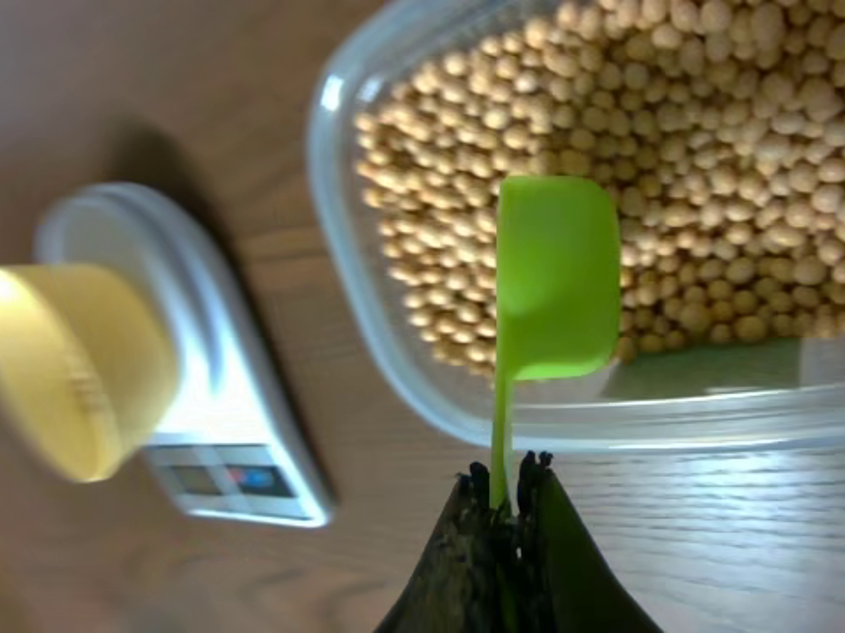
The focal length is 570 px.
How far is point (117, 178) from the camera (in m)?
0.341
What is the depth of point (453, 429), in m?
0.166
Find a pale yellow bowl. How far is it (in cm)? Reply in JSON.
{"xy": [67, 341], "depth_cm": 25.0}
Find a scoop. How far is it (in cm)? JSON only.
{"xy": [557, 222], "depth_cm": 10.9}
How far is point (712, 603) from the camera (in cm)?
22.9
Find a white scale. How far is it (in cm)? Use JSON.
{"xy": [233, 463], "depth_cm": 34.1}
